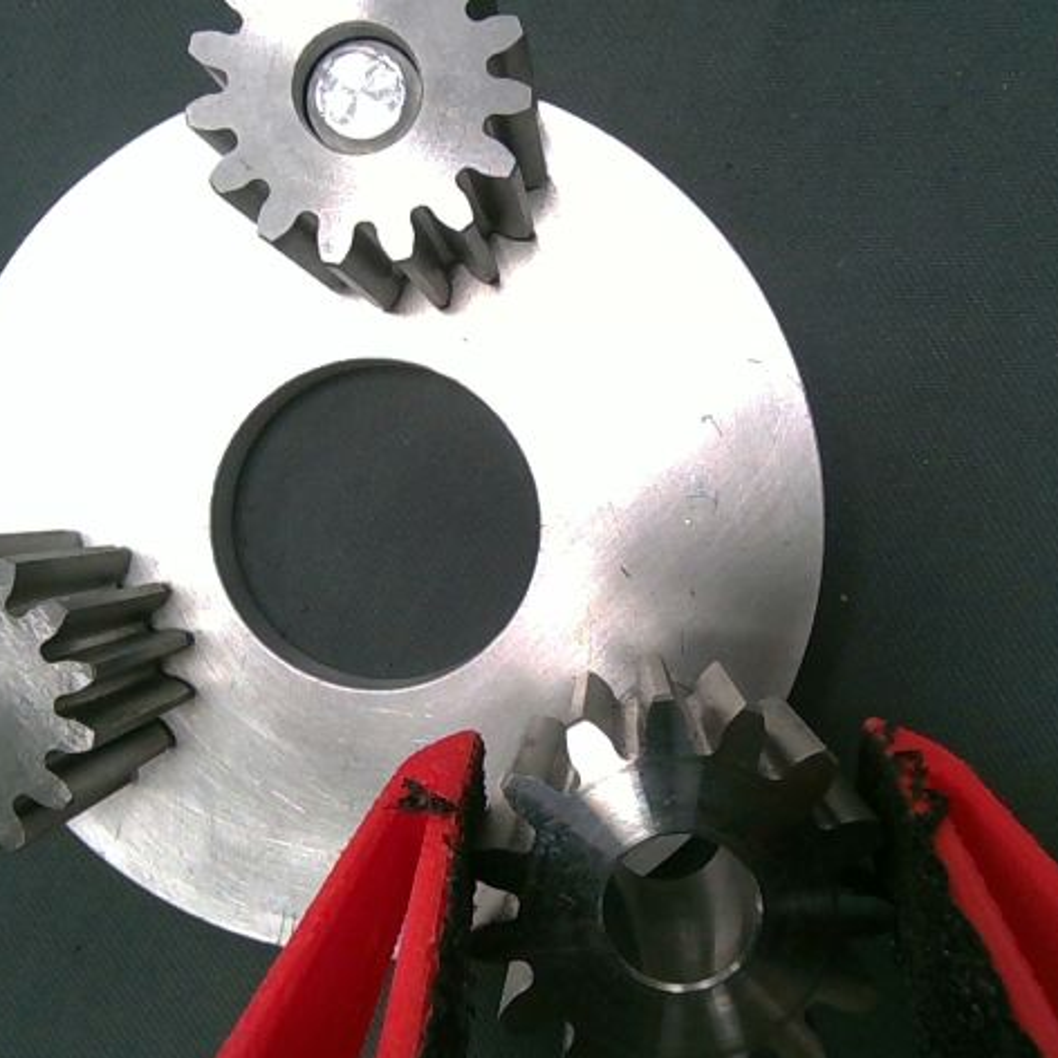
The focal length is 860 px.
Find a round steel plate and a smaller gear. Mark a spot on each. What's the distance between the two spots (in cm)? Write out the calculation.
Round steel plate: at (626, 348), depth ≈ 13.1 cm
Smaller gear: at (23, 689), depth ≈ 10.7 cm
Offset across the image ≈ 9.0 cm
Depth offset = 13.1 − 10.7 = 2.4 cm
Straight-line distance = √(offset across the image² + depth offset²) = √(9.0² + 2.4²) = 9.3 cm
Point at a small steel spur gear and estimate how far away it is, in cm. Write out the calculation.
Location: (373, 124)
Opposite edges: (223, 153), (543, 153)
Span in the image = 543 − 223 = 320 px
Real span ≈ 4.0 cm
Distance = focal length × real span ÷ span in the image = 860 × 4.0 ÷ 320 = 10.8 cm
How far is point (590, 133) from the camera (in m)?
0.13
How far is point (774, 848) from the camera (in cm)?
8.2
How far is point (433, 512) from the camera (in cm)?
13.8
